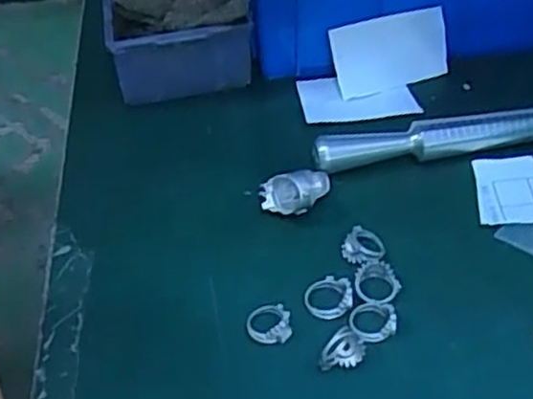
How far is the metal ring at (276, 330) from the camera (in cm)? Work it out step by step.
Edge pixels: (245, 328), (291, 328)
True span ≈ 2.2 cm
Apparent span = 291 - 245 = 46 px
Focal length ≈ 710 px
Distance from the camera = focal length · true span / apparent span = 710 · 2.2 / 46 = 34.0 cm
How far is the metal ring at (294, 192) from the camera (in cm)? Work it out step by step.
Edge pixels: (258, 195), (330, 180)
True span ≈ 4.1 cm
Apparent span = √((330 - 258)² + (195 - 180)²) = 74 px
Distance from the camera = focal length · true span / apparent span = 710 · 4.1 / 74 = 39.3 cm
